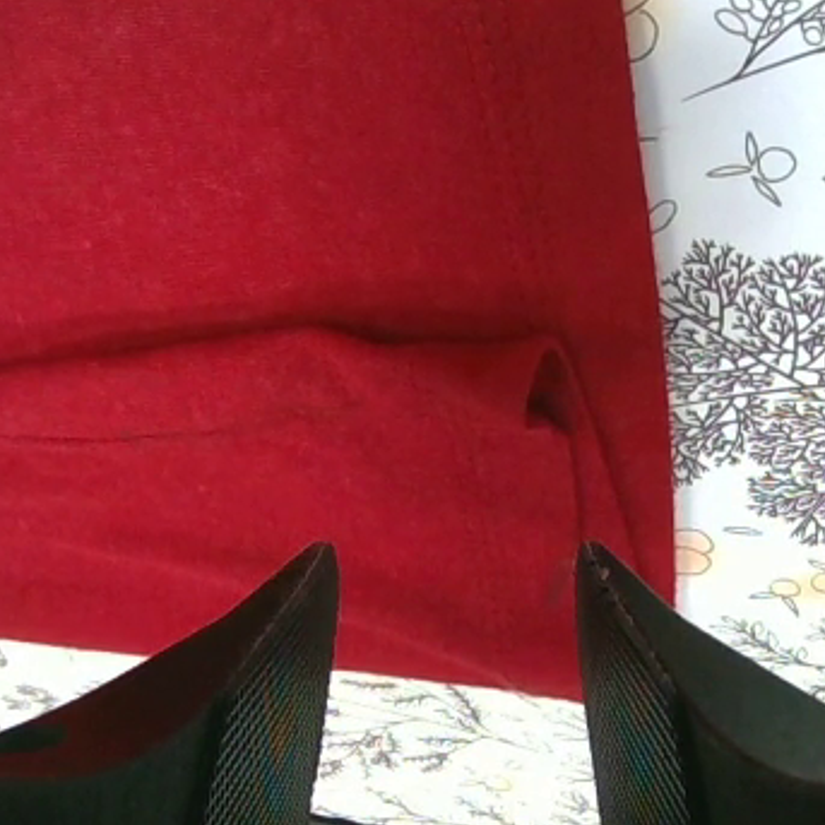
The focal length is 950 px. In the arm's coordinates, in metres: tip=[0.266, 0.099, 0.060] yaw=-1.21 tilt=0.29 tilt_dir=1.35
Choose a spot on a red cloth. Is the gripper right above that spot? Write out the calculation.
Red cloth: pixel (169, 227)
Going straight down, the gripper lands at: (504, 419)
Error right in the image ≈ -0.068 m
Error up in the image ≈ 0.027 m
Image right, in the arm's axes = (cos(yaw), sin(yaw)) = (cos(-1.21), sin(-1.21)) = (0.353, -0.936)
Image up, in the arm's axes = (-sin(yaw), cos(yaw)) = (0.936, 0.353)
Move = error right · image right + error up · image up = -0.068 · (0.353, -0.936) + 0.027 · (0.936, 0.353) = (0.001, 0.073) m
New position = tip + move = (0.266, 0.099) + (0.001, 0.073) = (0.267, 0.172) m
Length of the move = √(0.001² + 0.073²) = 0.073 m
Lined up (within 0.02 m)? 0.073 ≥ 0.02, so no
